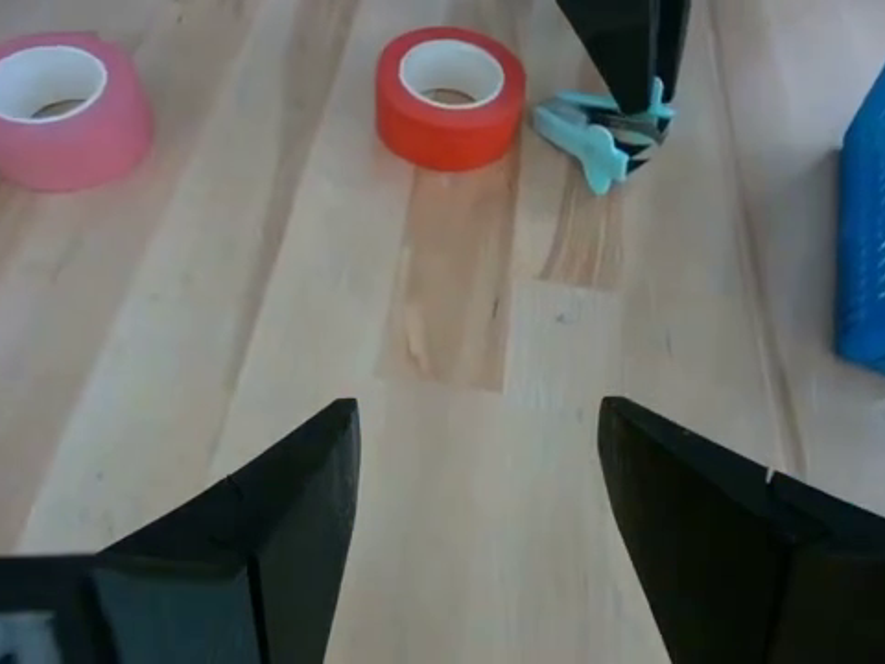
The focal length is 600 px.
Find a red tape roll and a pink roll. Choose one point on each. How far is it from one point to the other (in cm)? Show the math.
Red tape roll: pixel (450, 137), depth ≈ 23.3 cm
Pink roll: pixel (48, 94), depth ≈ 23.7 cm
Gap in the image plane ≈ 16.1 cm
Depth gap = 23.7 - 23.3 = 0.4 cm
Distance = sqrt(gap in the image plane^2 + depth gap^2) = sqrt(16.1^2 + 0.4^2) = 16.1 cm
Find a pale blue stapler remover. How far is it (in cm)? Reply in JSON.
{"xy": [607, 137], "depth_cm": 23.6}
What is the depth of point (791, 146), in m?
0.275
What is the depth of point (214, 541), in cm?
6.0
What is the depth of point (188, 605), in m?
0.047
